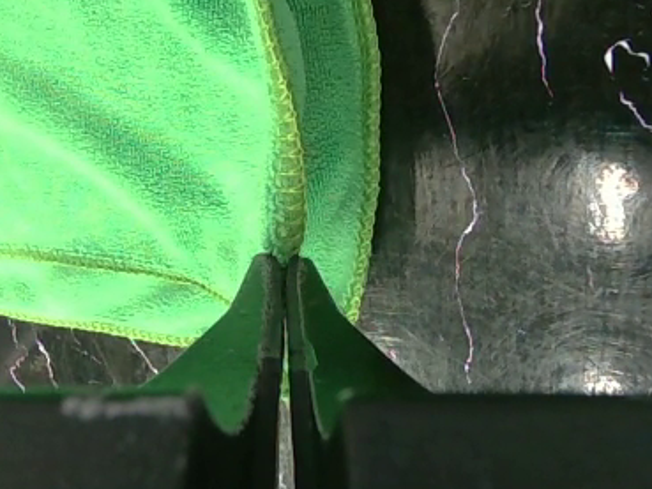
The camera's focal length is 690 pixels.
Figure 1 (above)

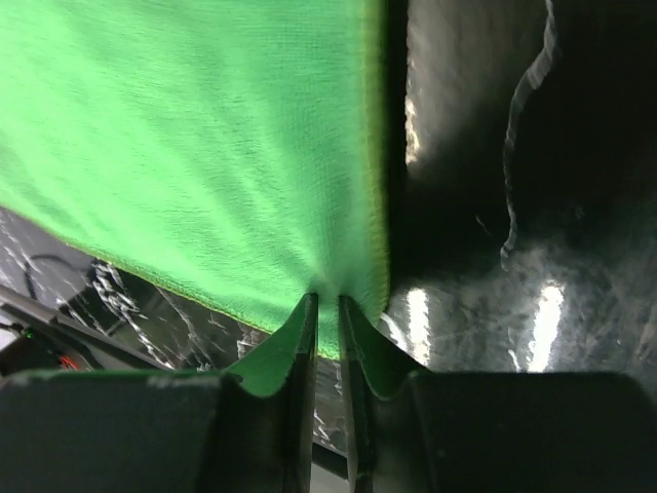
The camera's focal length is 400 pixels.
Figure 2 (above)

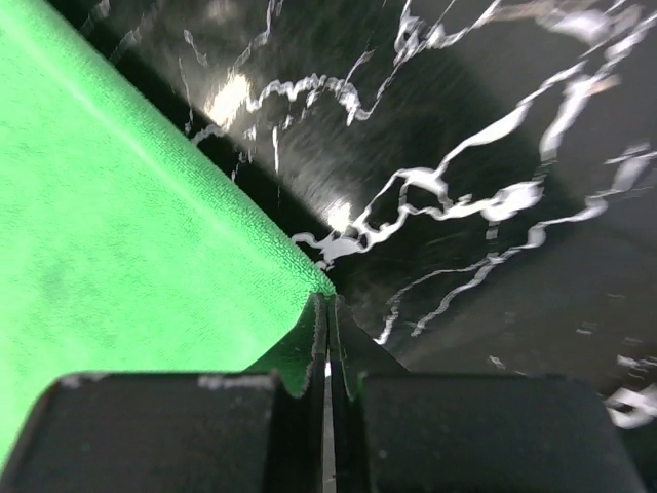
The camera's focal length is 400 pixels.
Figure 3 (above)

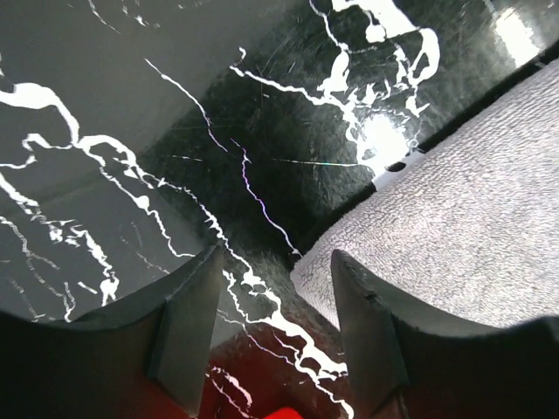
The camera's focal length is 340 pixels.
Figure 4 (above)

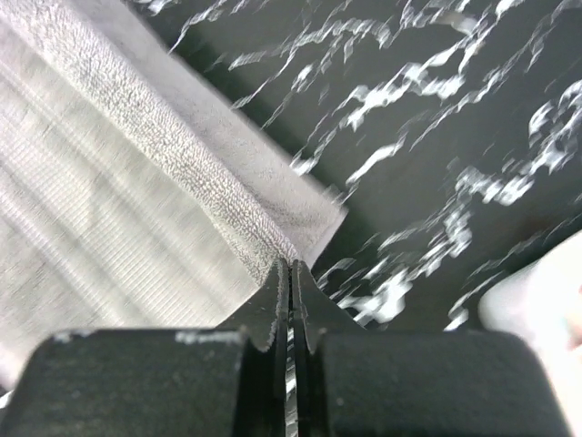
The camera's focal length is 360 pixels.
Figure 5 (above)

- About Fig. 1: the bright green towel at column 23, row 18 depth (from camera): 19 centimetres
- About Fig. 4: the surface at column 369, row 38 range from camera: 15 centimetres
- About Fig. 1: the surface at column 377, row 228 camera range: 19 centimetres
